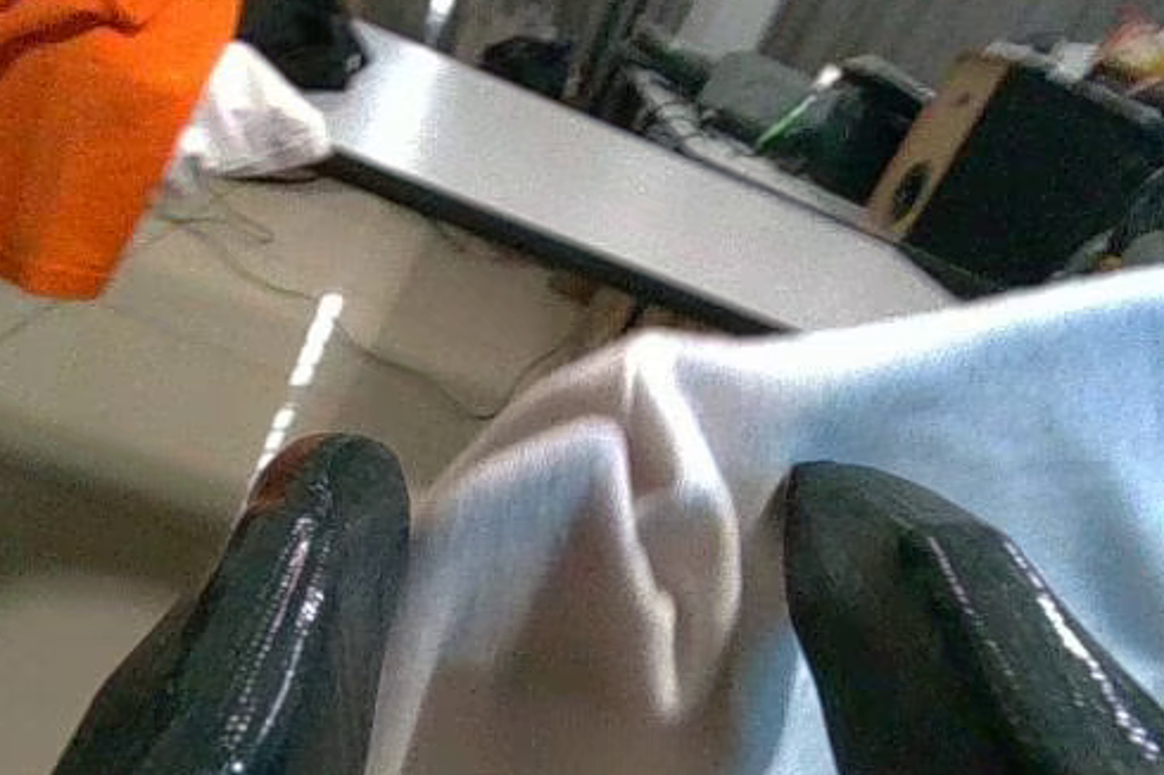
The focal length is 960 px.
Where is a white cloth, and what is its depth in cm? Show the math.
Pixel: (252, 129)
Opposite edges: (198, 109), (309, 163)
Size in the image = √((309 − 198)² + (163 − 109)²) = 123 px
Real size ≈ 8.6 cm
Depth = focal length × real size ÷ size in the image = 960 × 8.6 ÷ 123 = 67.1 cm
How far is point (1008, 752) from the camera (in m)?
0.063
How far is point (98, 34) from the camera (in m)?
0.649
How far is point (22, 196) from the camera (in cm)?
66.7
